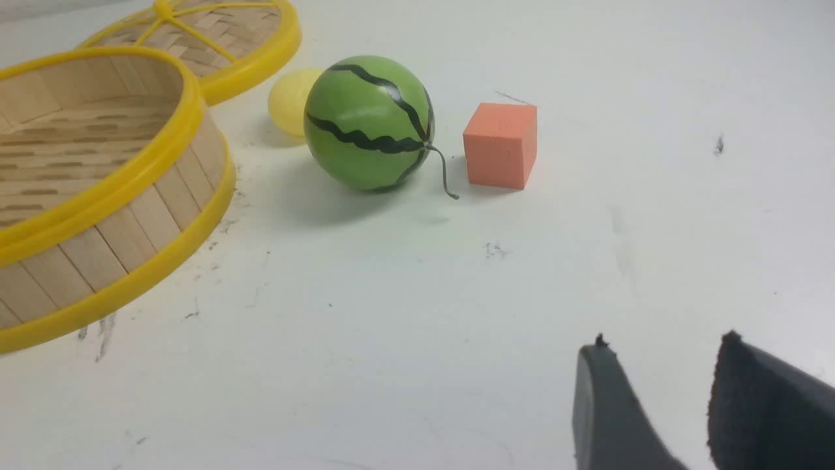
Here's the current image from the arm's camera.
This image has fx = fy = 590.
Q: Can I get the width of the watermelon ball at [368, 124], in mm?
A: 74 mm wide.
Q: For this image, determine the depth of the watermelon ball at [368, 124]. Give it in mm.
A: 318 mm, roughly.
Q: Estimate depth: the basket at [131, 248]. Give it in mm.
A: Roughly 316 mm from the viewpoint.
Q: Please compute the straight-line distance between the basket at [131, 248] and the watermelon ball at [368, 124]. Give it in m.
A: Estimated: 0.142 m.
